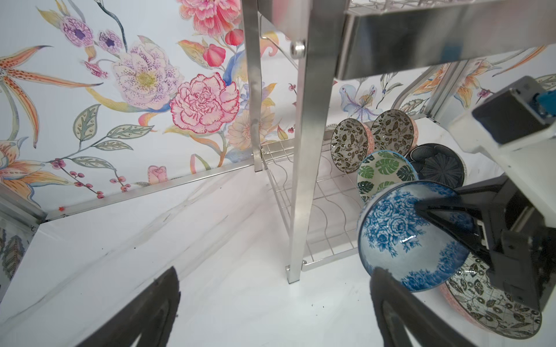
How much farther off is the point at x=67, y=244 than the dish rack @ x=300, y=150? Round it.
~0.26 meters.
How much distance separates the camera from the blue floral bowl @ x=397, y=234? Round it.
~0.24 meters.
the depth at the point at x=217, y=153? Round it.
~0.54 meters.
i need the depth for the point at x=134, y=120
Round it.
~0.42 meters.
